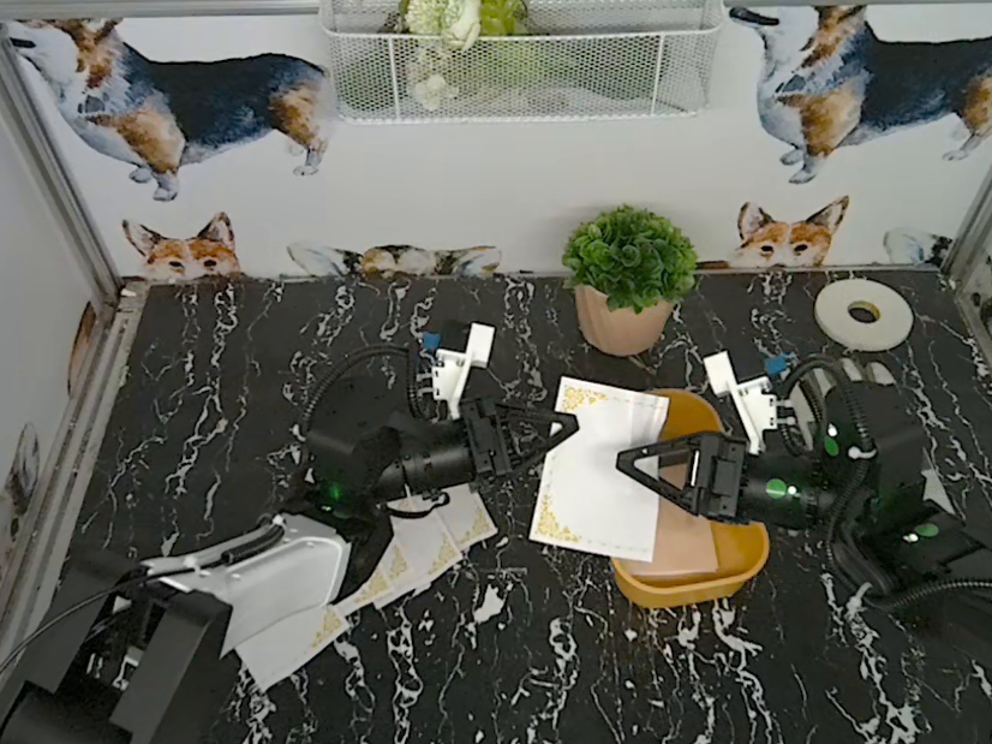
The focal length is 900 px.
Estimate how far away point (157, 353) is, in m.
1.164
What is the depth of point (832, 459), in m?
0.655
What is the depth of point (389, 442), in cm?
69.6
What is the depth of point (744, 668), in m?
0.894
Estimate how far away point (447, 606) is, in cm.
94.1
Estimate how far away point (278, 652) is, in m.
0.899
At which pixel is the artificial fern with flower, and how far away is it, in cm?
(446, 10), 83.7 cm
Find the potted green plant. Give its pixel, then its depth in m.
(626, 267), 1.013 m
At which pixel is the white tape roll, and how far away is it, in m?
(832, 305), 1.211 m
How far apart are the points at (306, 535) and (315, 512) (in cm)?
5.1
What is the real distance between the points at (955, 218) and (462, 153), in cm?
66.8
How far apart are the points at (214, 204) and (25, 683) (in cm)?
79.5
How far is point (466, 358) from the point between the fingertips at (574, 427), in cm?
11.2
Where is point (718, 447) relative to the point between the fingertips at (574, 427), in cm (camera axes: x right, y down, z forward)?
10.8, 1.0, -7.6
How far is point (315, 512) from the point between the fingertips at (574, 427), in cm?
23.5
